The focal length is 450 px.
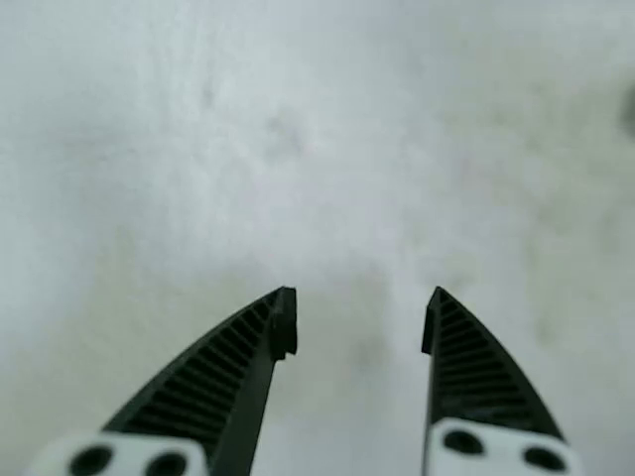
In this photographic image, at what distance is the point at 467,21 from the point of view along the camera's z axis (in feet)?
0.55

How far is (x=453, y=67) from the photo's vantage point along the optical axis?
16.5cm

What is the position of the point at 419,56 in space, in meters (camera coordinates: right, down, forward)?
(0.038, -0.068, 0.168)

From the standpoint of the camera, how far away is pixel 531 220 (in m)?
0.15

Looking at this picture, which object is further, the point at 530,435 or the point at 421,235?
the point at 421,235

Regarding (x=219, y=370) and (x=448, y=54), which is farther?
(x=448, y=54)

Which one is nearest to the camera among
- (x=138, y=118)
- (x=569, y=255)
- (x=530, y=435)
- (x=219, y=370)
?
(x=530, y=435)

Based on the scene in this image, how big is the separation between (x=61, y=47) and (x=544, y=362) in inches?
8.92

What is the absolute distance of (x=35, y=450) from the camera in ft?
0.52

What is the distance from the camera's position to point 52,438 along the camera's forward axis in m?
0.16

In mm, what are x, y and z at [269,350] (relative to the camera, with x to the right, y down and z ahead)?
(-12, 29, 115)

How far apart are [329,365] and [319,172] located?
6.9 centimetres

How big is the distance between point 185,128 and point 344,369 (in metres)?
0.11

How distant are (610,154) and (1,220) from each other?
229 millimetres

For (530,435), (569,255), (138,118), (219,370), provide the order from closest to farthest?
1. (530,435)
2. (219,370)
3. (569,255)
4. (138,118)

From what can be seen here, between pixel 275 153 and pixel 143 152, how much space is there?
0.177ft

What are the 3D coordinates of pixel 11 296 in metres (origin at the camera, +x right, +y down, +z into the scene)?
(-0.119, 0.023, 0.174)

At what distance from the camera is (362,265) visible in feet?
0.51

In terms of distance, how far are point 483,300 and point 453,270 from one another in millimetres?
13

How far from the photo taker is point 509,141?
156 millimetres

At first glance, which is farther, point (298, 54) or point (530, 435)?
point (298, 54)

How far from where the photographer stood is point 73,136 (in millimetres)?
185

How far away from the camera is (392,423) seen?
14.3 centimetres
